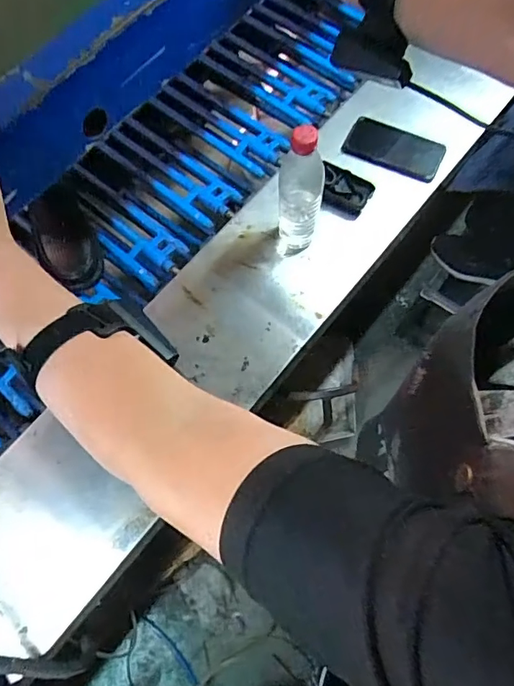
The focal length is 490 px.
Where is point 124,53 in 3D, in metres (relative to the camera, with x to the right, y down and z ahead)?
(-0.112, -0.244, 0.416)

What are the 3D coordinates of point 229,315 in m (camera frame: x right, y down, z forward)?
(-0.042, -0.041, 0.740)

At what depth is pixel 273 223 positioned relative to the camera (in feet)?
2.685

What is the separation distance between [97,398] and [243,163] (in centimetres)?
73.2

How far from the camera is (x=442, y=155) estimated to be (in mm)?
831

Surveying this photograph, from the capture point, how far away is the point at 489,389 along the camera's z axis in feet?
0.979

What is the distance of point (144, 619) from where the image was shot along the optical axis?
1.242m

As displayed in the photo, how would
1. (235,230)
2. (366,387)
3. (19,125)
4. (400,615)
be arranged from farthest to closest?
1. (366,387)
2. (235,230)
3. (19,125)
4. (400,615)

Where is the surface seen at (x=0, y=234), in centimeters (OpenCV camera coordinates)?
(-18.6, -7.9, 35.7)

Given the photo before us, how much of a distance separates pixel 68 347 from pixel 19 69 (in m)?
0.234

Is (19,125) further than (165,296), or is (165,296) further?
(165,296)

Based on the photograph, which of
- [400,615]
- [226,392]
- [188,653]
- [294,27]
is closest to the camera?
[400,615]

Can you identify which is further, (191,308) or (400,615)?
(191,308)

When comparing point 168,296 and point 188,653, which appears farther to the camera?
point 188,653

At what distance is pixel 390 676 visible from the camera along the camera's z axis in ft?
0.583

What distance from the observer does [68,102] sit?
40.0 cm

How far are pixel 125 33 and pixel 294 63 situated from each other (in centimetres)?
77.1

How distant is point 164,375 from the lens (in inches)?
12.34

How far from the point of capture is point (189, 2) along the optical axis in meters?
0.435

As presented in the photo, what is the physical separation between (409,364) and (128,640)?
41.74 inches

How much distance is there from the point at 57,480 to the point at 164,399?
50.2 cm

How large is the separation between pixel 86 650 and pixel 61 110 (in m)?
0.669

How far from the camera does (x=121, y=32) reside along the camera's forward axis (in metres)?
0.400
